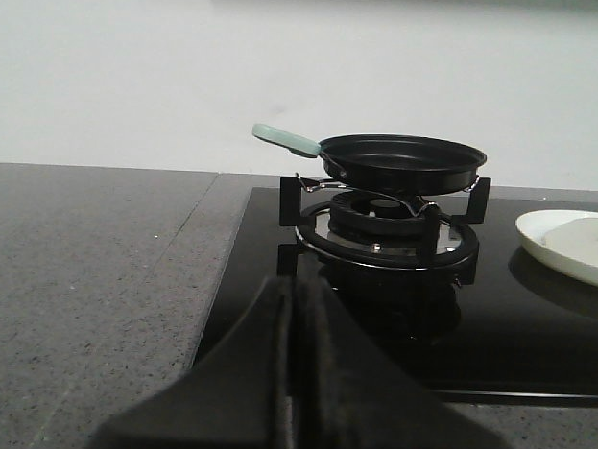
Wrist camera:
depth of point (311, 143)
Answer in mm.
Point (311, 143) lies at roughly 401 millimetres from the camera.
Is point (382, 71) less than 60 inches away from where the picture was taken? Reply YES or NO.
YES
